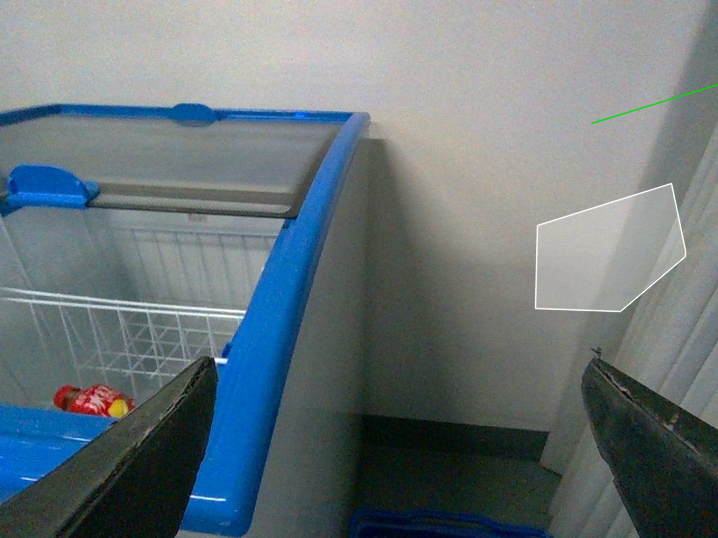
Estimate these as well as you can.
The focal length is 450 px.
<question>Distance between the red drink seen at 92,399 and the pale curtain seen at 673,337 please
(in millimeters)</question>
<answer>about 779 mm</answer>
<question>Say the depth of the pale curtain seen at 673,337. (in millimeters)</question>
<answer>about 557 mm</answer>
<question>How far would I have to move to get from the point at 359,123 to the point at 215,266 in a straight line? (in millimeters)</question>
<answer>about 359 mm</answer>
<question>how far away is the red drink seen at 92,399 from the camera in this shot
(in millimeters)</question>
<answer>about 622 mm</answer>
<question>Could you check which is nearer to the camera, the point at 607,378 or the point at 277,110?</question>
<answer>the point at 607,378</answer>
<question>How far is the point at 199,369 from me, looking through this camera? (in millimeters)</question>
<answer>about 91 mm</answer>
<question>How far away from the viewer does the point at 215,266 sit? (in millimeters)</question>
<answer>about 789 mm</answer>
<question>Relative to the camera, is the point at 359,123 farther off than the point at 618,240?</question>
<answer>no</answer>
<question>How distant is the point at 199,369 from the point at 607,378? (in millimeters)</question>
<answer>about 84 mm</answer>
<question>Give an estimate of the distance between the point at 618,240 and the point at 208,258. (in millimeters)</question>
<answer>about 701 mm</answer>
